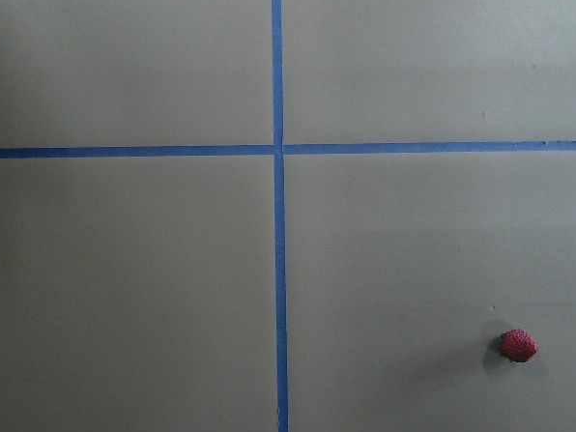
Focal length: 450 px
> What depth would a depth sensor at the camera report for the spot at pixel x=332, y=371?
approx. 42.6 centimeters
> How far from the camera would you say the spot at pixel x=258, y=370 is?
approx. 42.6 centimeters
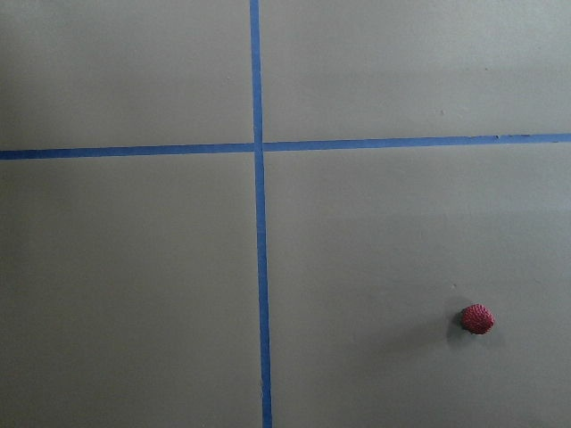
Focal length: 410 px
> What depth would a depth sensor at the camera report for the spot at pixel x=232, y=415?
approx. 43.2 centimeters
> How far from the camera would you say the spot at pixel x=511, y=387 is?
approx. 43.9 centimeters
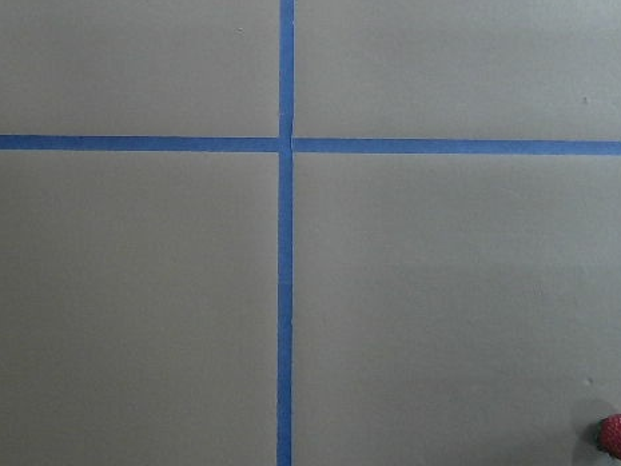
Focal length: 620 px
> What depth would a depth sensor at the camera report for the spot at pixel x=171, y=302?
approx. 40.7 centimeters
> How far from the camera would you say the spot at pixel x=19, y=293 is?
approx. 40.0 centimeters
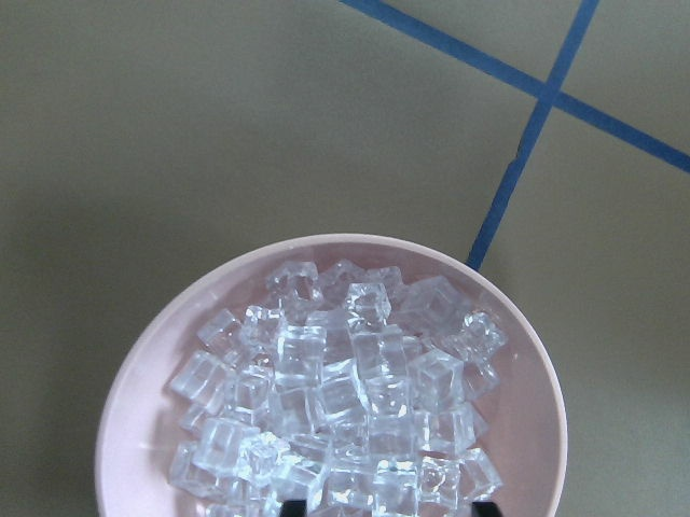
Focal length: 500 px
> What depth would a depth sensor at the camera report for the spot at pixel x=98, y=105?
approx. 27.5 centimeters
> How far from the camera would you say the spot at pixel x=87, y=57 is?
approx. 27.2 centimeters
